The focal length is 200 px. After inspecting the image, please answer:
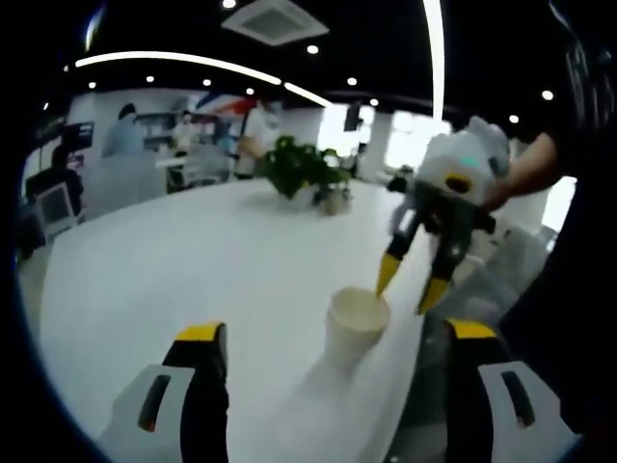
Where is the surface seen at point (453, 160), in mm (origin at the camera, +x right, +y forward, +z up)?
(101, 137, 62)

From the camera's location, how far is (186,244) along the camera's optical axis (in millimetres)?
464

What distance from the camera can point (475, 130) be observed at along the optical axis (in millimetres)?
133

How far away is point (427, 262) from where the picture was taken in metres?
0.60

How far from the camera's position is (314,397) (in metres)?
0.20

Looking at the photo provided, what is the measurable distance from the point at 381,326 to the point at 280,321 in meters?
0.18

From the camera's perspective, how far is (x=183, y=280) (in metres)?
0.34

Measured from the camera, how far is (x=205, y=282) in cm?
35.9

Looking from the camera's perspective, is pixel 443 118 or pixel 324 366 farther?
pixel 443 118

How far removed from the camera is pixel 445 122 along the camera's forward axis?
3856mm

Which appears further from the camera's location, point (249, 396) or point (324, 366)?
point (324, 366)

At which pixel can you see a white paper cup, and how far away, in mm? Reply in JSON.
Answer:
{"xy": [355, 326], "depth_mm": 204}

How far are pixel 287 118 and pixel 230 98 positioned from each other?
1.85 m

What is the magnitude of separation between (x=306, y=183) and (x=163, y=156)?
15.076 ft

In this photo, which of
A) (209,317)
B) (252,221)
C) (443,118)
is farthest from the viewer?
(443,118)

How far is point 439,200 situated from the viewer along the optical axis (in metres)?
0.20

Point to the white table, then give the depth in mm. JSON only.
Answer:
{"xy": [193, 260], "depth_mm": 410}

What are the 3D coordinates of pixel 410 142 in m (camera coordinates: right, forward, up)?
(2.010, 4.436, 2.357)

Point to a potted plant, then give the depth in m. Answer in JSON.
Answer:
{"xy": [304, 174], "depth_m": 0.777}

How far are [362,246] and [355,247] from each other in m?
0.03
